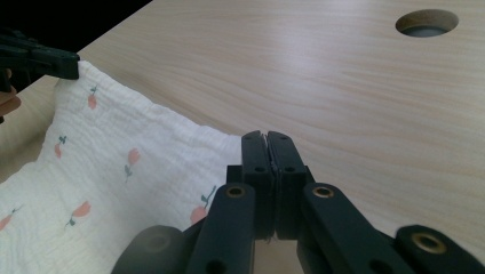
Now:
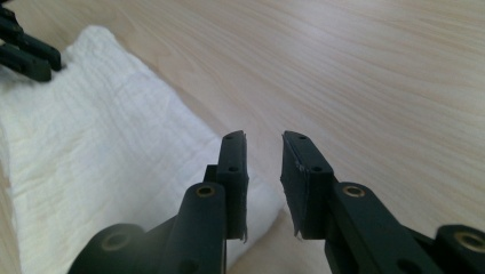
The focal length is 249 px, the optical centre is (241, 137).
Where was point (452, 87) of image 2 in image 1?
[371, 137]
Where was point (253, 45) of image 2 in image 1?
[201, 118]
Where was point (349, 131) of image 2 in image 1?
hidden
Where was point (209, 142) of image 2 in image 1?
hidden
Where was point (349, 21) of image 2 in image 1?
[283, 82]
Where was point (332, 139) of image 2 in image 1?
hidden
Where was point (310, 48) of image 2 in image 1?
[249, 115]
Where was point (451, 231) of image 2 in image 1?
on the gripper
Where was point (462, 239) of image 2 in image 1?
on the gripper
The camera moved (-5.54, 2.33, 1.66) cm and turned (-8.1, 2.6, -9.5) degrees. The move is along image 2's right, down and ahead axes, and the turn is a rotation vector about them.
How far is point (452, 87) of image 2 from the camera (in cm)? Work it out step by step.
In image 1: (371, 137)
Lens distortion: small
Without the rotation = (371, 137) rotated by (8.1, -2.6, 9.5) degrees = (359, 122)
Disparity in x = 359 - 452 = -93 px
Pixels from centre = 359 - 241 = 118 px
Depth = (focal length × move right - pixels from centre × move ahead) / disparity = (249 × (-5.54) - 118 × 1.66) / (-93) = (-1379.46 - 195.88) / (-93) = -1575.34 / (-93) = 16.9 cm
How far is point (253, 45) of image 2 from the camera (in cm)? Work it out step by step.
In image 1: (201, 118)
Lens distortion: small
Without the rotation = (201, 118) rotated by (8.1, -2.6, 9.5) degrees = (195, 74)
Disparity in x = 195 - 253 = -58 px
Pixels from centre = 195 - 241 = -46 px
Depth = (focal length × move right - pixels from centre × move ahead) / disparity = (249 × (-5.54) - (-46) × 1.66) / (-58) = (-1379.46 - (-76.36)) / (-58) = -1303.1 / (-58) = 22.5 cm
